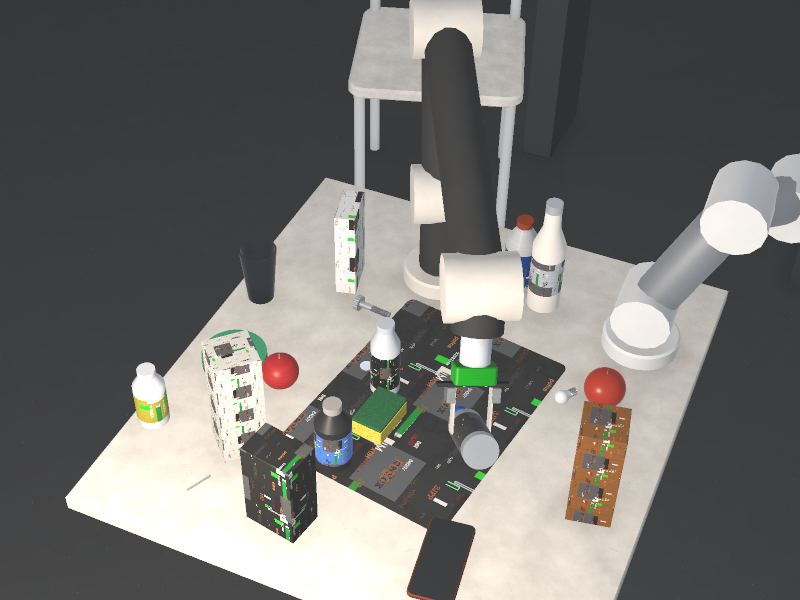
<question>What's nearer the camera in this picture, the point at (482, 460) or the bottle located at (547, 261)?</question>
<answer>That would be the point at (482, 460).</answer>
<question>What's nearer the camera in this picture, the point at (714, 485) or the box located at (279, 482)?</question>
<answer>That would be the box located at (279, 482).</answer>
<question>How far would I have to move to get from the sponge located at (379, 415) to the box located at (279, 482) in a straight line?</question>
<answer>The distance is about 0.28 metres.</answer>
